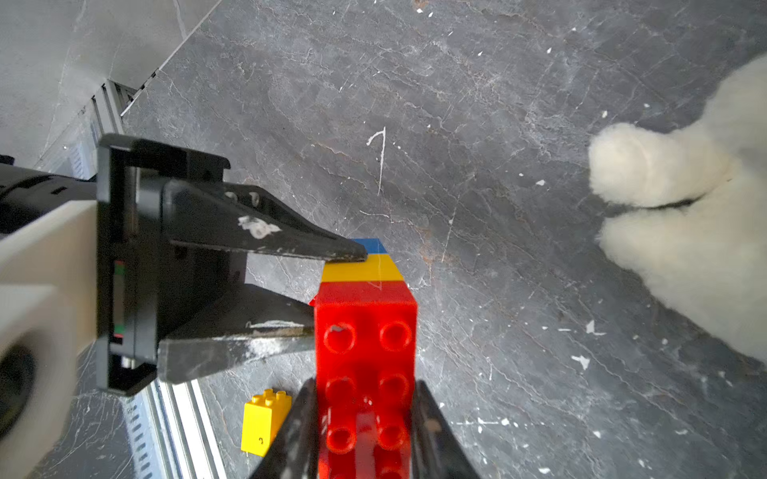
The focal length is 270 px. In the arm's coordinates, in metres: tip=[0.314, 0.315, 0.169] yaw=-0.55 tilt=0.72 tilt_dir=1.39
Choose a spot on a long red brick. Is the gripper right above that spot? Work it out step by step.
Long red brick: pixel (365, 344)
Going straight down, the gripper lands at: (371, 393)
Error right in the image ≈ 0.004 m
Error up in the image ≈ 0.019 m
Image right, in the arm's axes = (cos(yaw), sin(yaw)) = (cos(-0.55), sin(-0.55)) = (0.853, -0.523)
Image up, in the arm's axes = (-sin(yaw), cos(yaw)) = (0.523, 0.853)
Move = error right × image right + error up × image up = 0.004 × (0.853, -0.523) + 0.019 × (0.523, 0.853) = (0.013, 0.014) m
New position = tip + move = (0.314, 0.315) + (0.013, 0.014) = (0.327, 0.329) m
Distance to move = √(0.013² + 0.014²) = 0.019 m
Lined up (within 0.02 m)? 0.019 < 0.02, so yes
